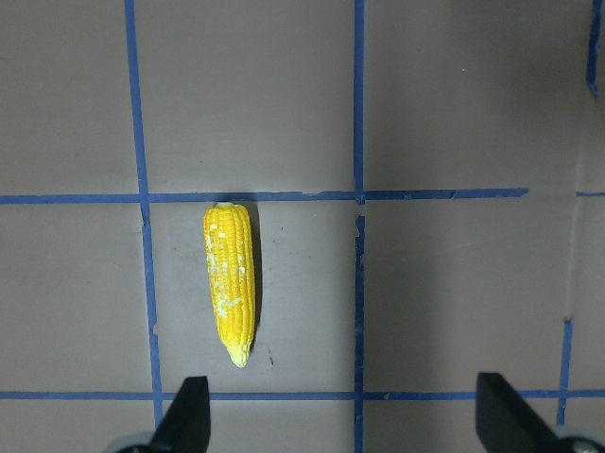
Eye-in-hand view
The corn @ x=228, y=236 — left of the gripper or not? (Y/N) Y
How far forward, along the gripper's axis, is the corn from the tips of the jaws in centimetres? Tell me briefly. Roughly 28.2 centimetres.
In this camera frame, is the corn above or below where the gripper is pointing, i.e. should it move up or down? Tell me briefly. Up, in its own frame.
